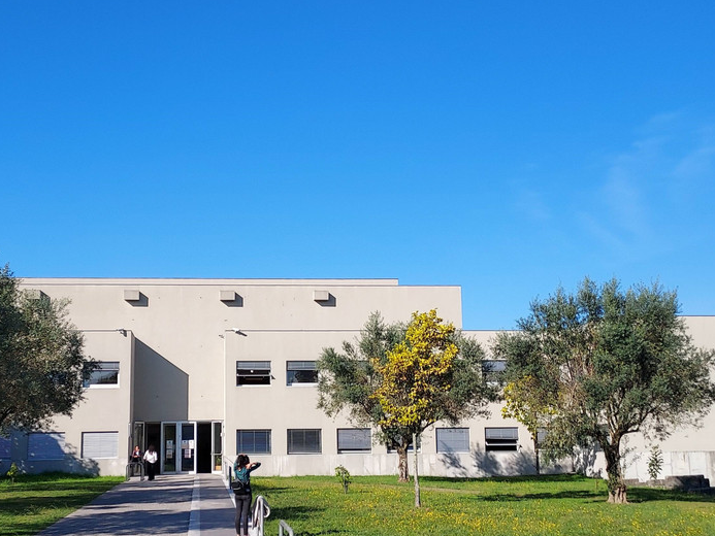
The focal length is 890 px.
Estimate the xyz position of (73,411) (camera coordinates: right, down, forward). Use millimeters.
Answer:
(-12539, 6374, 38399)

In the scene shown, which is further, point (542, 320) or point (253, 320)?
point (253, 320)

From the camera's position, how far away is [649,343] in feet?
80.5

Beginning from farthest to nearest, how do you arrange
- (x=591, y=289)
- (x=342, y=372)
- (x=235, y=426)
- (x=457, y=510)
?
(x=235, y=426), (x=342, y=372), (x=591, y=289), (x=457, y=510)

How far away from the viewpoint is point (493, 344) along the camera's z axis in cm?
2707

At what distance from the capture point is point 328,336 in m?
41.7

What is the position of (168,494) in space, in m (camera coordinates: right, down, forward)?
(-6.05, 7.27, 28.08)

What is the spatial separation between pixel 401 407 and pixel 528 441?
1994cm

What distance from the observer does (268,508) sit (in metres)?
13.6

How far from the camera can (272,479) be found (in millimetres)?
37174

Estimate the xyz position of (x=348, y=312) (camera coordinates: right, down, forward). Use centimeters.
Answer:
(-51, 233, 4608)

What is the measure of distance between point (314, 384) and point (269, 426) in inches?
110

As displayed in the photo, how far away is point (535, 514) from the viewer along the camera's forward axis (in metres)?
20.5

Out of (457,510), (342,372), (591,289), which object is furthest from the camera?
(342,372)

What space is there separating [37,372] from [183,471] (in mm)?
19341

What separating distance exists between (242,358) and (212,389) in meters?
3.18

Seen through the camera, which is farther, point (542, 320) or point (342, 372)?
point (342, 372)

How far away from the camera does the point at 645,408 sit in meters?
24.6

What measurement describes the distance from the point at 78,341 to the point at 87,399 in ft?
34.0

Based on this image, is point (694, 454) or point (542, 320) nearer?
point (542, 320)

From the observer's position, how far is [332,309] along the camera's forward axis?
46.0 metres

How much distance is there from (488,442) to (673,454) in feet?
30.5

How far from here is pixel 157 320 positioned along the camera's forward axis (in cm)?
4386
